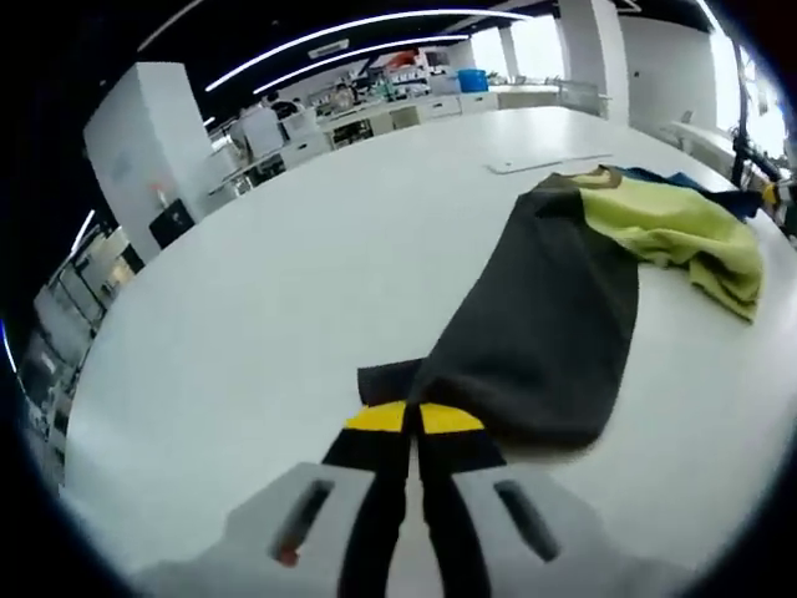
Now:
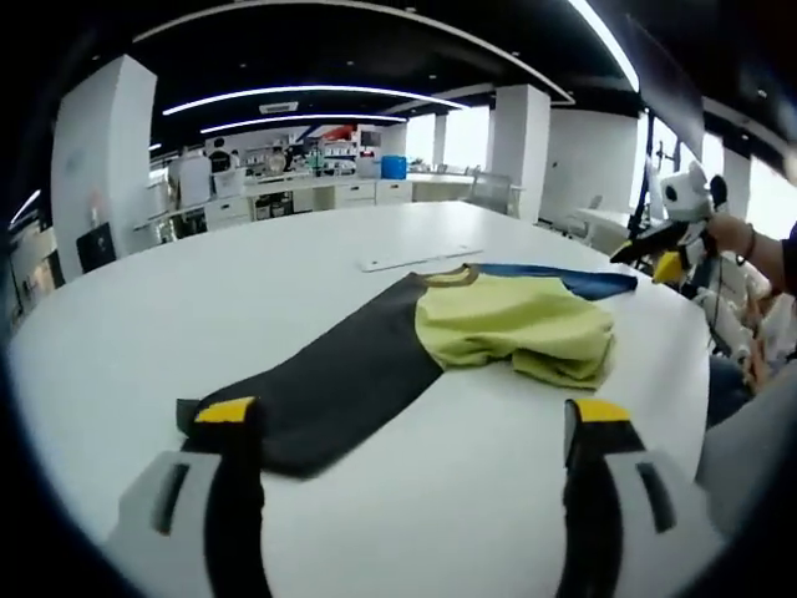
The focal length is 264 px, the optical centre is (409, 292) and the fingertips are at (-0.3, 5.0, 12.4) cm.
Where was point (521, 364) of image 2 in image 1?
[699, 275]
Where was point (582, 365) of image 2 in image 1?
[746, 283]
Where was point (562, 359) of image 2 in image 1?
[731, 272]
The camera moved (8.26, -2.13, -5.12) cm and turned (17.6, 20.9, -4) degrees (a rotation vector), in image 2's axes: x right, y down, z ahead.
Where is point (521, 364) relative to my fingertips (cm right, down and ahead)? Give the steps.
Same point in image 1: (699, 275)
Lens distortion: too large to triangulate
Estimated depth ≈ 25.4 cm
Right of the camera ≈ 11.9 cm
Down from the camera ≈ 7.6 cm
Offset = (right, down, depth) - fingertips = (11.9, 7.6, 25.4) - (-0.3, 5.0, 12.4) = (12.2, 2.6, 13.0) cm
Is that point where the fingertips would close? no
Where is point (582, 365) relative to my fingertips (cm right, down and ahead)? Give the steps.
Same point in image 1: (746, 283)
Lens distortion: too large to triangulate
Estimated depth ≈ 23.7 cm
Right of the camera ≈ 19.0 cm
Down from the camera ≈ 8.1 cm
Offset = (right, down, depth) - fingertips = (19.0, 8.1, 23.7) - (-0.3, 5.0, 12.4) = (19.3, 3.1, 11.3) cm
Is that point where the fingertips would close? no
